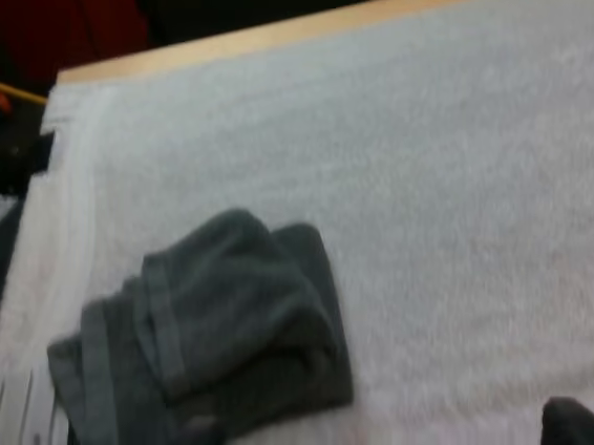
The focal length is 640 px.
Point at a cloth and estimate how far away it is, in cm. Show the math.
Location: (220, 342)
Opposite edges: (53, 377), (335, 293)
Span in the image = √((335 - 53)² + (377 - 293)²) = 294 px
Actual span ≈ 18.7 cm
Distance = focal length × actual span / span in the image = 640 × 18.7 / 294 = 40.7 cm
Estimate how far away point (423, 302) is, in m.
0.418
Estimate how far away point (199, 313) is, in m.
0.395
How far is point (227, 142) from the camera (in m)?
0.540
